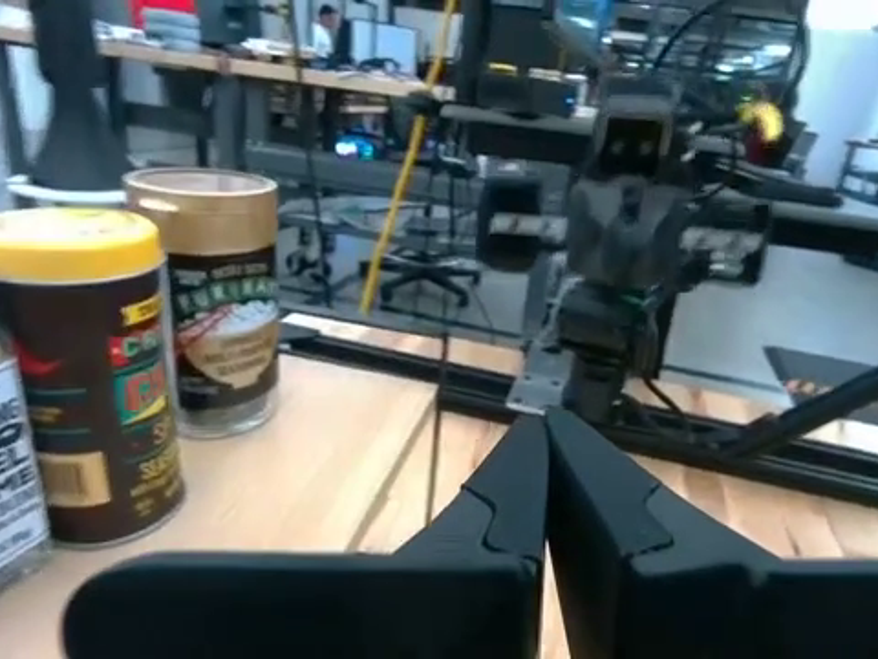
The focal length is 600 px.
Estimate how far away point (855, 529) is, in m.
0.517
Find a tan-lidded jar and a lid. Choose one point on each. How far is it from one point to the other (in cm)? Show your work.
Tan-lidded jar: at (211, 207), depth ≈ 23.3 cm
Lid: at (57, 246), depth ≈ 16.6 cm
Offset across the image ≈ 2.8 cm
Depth offset = 23.3 - 16.6 = 6.7 cm
Straight-line distance = √(offset across the image² + depth offset²) = √(2.8² + 6.7²) = 7.3 cm
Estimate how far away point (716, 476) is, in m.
0.567
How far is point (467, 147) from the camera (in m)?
0.970
